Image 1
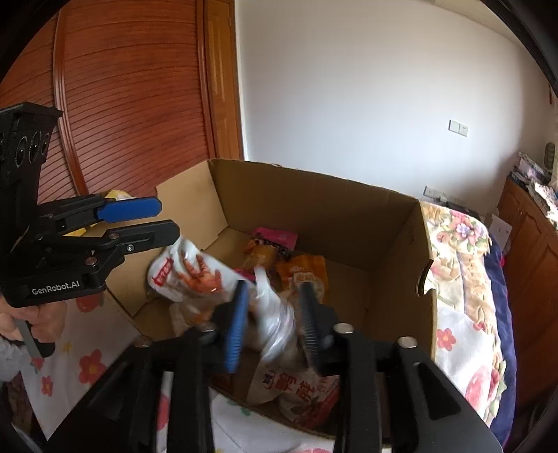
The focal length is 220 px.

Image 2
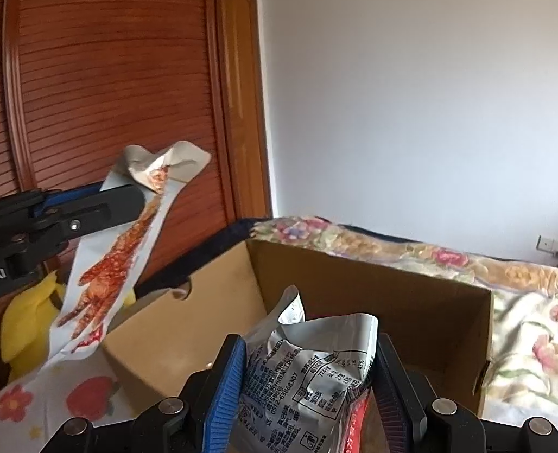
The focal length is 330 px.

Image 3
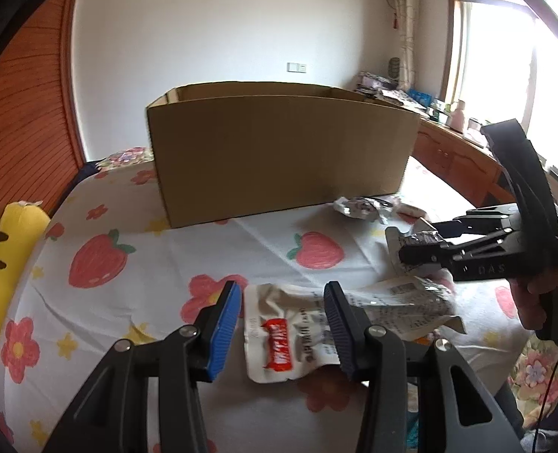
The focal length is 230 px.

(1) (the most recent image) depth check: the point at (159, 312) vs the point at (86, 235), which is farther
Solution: The point at (86, 235).
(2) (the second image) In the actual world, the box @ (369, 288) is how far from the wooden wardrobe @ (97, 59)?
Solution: ~86.1 cm.
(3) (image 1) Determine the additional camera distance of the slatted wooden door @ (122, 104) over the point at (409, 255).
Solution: ~37.7 cm.
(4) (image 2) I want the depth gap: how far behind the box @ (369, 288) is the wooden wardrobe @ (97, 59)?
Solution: ~36.3 cm.
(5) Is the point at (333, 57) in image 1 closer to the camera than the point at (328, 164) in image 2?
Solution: Yep.
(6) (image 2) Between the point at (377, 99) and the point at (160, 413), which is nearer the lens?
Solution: The point at (160, 413).
